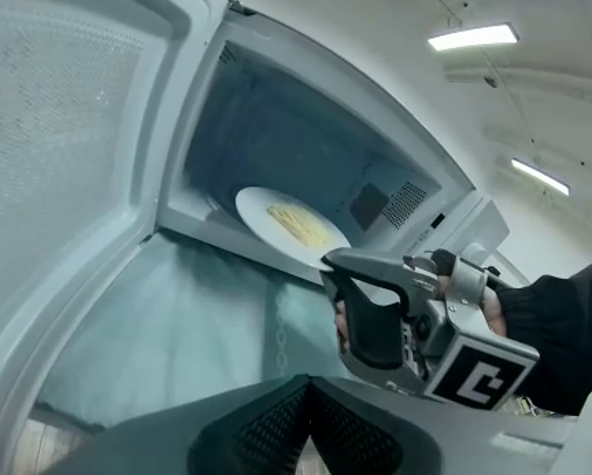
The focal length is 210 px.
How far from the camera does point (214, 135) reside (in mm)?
372

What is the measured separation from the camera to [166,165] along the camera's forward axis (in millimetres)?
200

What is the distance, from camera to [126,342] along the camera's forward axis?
0.397 ft

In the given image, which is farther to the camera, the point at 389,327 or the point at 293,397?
the point at 389,327

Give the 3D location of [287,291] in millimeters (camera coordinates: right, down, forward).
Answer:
(-12, 72, 267)

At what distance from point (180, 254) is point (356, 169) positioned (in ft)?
1.259

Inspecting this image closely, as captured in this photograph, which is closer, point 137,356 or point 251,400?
point 251,400

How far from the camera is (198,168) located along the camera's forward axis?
0.329 metres

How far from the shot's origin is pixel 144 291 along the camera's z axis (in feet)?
0.541

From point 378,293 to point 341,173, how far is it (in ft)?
0.913

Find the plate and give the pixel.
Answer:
(282, 220)

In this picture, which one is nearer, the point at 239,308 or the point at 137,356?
the point at 137,356

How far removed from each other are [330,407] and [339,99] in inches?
8.99

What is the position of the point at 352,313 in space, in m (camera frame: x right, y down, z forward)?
(0.049, 0.064, 0.163)

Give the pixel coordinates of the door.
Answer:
(37, 177)

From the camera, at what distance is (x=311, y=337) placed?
22.3 cm

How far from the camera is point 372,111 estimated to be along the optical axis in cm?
18.0

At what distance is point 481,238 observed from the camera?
8.71 inches

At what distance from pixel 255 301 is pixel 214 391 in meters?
0.112
